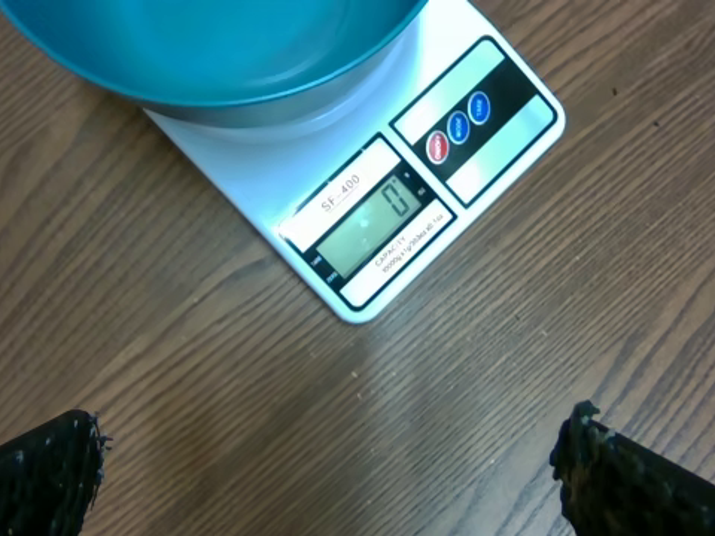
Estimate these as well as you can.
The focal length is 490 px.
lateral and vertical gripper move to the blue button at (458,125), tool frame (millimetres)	right: 59 / up: 32
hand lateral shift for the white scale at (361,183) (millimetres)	right: 12
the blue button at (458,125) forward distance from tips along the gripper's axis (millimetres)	169
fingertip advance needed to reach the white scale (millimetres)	151
